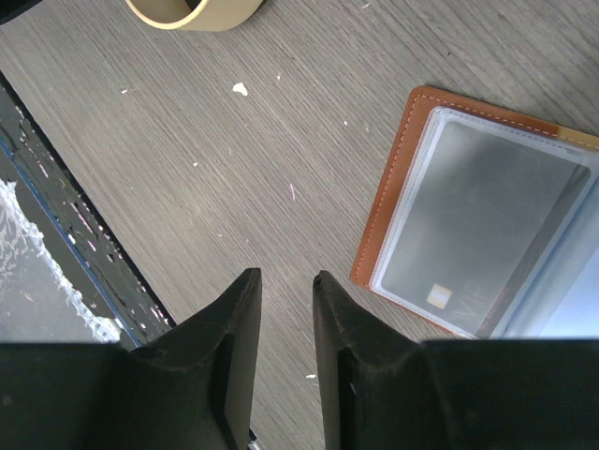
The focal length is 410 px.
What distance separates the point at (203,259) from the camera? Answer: 0.290 metres
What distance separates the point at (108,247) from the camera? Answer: 0.359 metres
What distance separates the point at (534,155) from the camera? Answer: 0.152 metres
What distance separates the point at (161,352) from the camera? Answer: 0.072 metres
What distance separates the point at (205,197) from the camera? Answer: 0.270 metres
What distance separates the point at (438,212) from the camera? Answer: 0.176 metres
